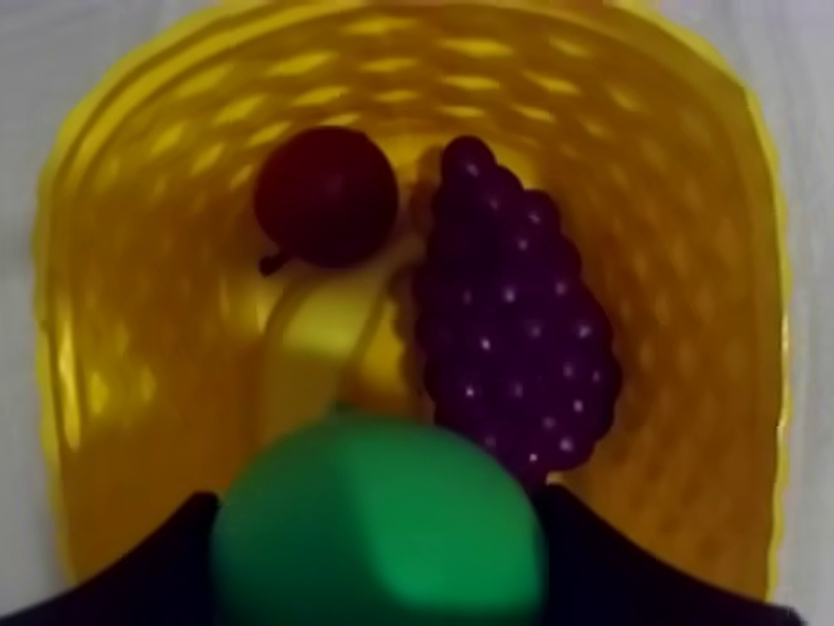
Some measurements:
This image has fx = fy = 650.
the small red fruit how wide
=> Approximately 5.1 centimeters
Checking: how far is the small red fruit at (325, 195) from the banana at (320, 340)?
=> Approximately 5.5 centimeters
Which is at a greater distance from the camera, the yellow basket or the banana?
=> The banana
